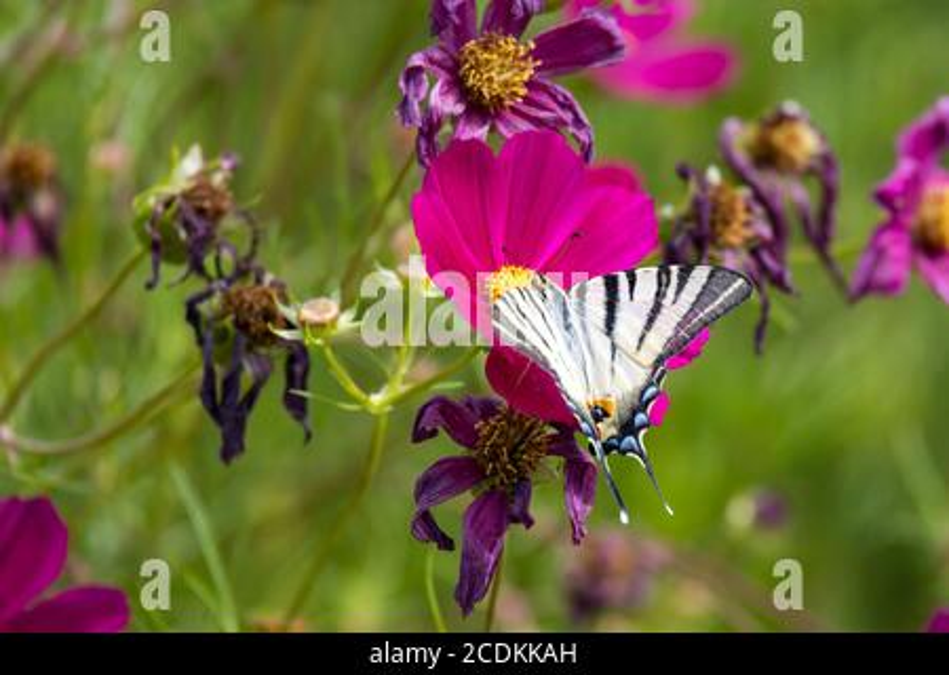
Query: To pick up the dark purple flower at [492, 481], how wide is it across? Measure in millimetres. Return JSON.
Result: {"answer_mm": 34}
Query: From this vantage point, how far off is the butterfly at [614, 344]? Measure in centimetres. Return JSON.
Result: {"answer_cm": 42.7}
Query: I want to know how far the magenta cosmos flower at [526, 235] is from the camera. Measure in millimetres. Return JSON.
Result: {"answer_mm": 464}
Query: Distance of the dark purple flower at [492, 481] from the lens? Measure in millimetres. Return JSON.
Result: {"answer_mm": 441}
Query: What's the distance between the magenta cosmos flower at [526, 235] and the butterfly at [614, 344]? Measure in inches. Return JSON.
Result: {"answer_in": 1.7}
